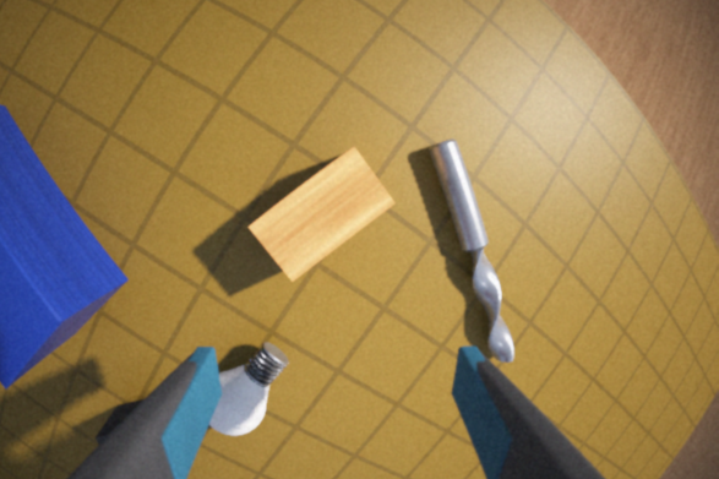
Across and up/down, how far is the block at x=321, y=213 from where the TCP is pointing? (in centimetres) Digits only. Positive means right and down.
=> (-1, -3)
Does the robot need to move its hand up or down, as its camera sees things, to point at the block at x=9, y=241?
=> up
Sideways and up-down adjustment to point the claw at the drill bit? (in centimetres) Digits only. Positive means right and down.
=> (6, -2)
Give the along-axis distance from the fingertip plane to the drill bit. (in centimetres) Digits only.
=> 7
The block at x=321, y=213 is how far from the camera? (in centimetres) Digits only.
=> 14
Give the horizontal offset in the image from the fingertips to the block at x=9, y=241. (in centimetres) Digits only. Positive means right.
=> -10
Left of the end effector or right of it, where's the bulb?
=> left
